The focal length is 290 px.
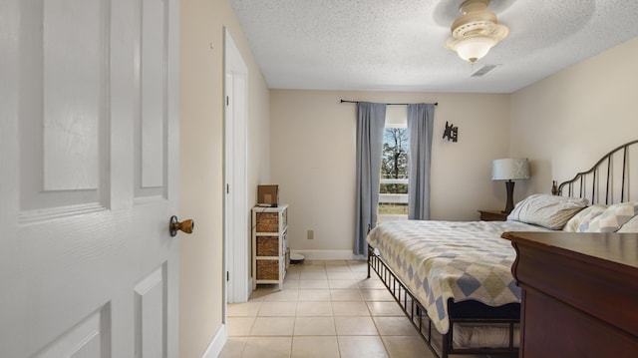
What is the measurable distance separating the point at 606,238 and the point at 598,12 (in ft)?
7.93

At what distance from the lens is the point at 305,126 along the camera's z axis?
4.20m

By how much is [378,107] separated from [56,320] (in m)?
4.12

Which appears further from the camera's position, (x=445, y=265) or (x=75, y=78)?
(x=445, y=265)

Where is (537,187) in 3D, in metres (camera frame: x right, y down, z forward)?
(2.84, 0.12, 3.77)

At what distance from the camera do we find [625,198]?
2.67 m

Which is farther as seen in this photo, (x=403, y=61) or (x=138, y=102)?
(x=403, y=61)

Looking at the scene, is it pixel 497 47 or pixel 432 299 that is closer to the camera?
pixel 432 299

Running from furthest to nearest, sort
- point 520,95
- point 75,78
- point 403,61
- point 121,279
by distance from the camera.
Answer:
1. point 520,95
2. point 403,61
3. point 121,279
4. point 75,78

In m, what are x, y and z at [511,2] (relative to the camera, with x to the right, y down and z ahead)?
(1.39, -1.28, 2.10)

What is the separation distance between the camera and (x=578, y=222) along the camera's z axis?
245 centimetres

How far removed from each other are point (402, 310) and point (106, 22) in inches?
98.7

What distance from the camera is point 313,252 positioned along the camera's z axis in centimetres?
422

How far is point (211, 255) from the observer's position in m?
1.85

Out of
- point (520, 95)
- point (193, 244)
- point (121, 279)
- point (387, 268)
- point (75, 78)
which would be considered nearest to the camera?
point (75, 78)

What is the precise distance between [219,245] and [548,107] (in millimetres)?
4078

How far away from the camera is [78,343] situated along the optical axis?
21.9 inches

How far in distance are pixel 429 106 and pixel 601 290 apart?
13.0ft

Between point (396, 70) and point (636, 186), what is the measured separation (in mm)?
2499

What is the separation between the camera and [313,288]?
3109mm

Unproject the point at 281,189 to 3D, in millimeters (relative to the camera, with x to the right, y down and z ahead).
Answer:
(-543, 159, 4219)

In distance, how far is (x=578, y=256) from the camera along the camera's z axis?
0.66 m

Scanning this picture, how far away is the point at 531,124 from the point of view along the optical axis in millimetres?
3879
